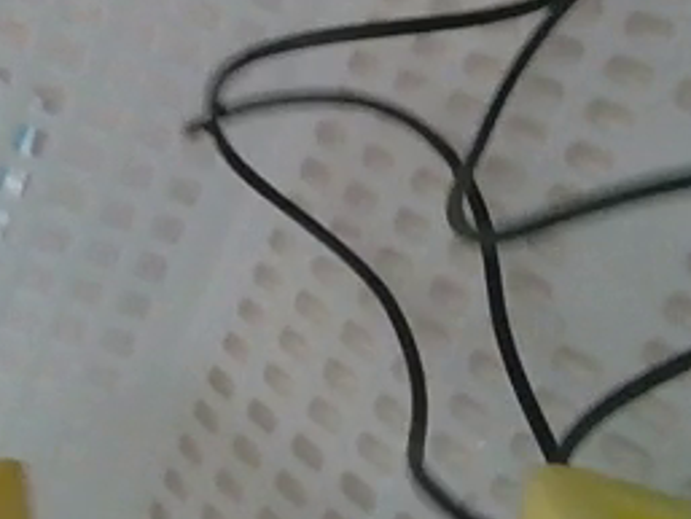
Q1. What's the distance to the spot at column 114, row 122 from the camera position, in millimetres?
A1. Close to 239 millimetres.

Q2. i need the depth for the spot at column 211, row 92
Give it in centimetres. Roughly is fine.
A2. The camera is 25 centimetres from the spot at column 211, row 92.

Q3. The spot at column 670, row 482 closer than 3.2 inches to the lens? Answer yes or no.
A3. no

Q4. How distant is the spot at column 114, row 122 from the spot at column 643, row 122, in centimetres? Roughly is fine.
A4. It comes to 12 centimetres.

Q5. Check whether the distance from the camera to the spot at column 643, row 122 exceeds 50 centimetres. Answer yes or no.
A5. no

